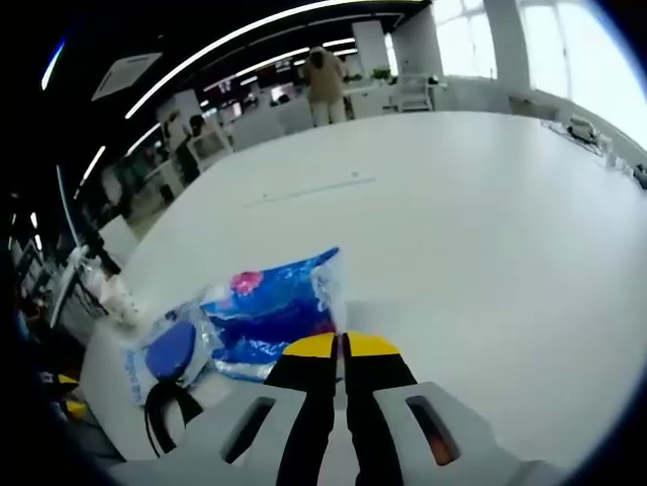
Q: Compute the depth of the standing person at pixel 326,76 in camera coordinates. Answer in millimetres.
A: 1982
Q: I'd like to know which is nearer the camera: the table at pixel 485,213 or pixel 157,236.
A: table at pixel 485,213
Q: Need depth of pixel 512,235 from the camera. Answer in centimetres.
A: 20.7
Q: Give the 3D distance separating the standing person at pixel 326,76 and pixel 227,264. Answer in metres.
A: 2.554
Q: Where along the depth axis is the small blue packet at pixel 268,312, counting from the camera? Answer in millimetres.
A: 138
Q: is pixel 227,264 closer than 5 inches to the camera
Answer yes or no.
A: No.
